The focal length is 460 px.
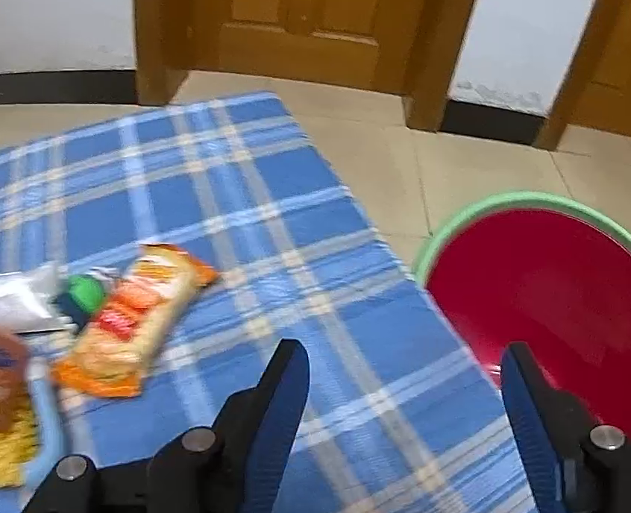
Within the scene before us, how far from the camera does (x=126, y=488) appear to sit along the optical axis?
7.5cm

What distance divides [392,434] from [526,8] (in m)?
1.274

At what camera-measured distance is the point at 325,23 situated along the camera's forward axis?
1.379 metres

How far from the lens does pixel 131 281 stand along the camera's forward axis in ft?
0.790

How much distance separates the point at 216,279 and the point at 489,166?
1.227 m

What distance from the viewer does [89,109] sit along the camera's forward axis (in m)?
1.368

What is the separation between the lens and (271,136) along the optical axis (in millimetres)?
376

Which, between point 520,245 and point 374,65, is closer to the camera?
point 520,245

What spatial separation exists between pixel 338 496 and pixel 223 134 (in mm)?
290

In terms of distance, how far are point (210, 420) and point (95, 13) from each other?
4.580 ft

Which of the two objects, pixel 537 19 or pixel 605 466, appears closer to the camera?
pixel 605 466

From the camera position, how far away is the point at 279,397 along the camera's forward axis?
10.0 cm

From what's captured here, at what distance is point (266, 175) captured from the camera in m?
0.340

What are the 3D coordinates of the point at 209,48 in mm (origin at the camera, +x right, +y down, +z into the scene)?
(-396, -708, 1462)

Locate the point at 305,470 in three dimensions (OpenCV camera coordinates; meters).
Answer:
(-0.008, 0.101, 0.200)

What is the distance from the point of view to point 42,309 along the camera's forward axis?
0.223m

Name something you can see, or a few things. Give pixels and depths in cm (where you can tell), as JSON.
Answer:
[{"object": "orange snack wrapper", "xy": [136, 322], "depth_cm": 22.5}, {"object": "worktop", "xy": [177, 187], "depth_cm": 32.4}, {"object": "pale crinkled bag", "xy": [8, 296]}]

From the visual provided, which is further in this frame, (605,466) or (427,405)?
(427,405)
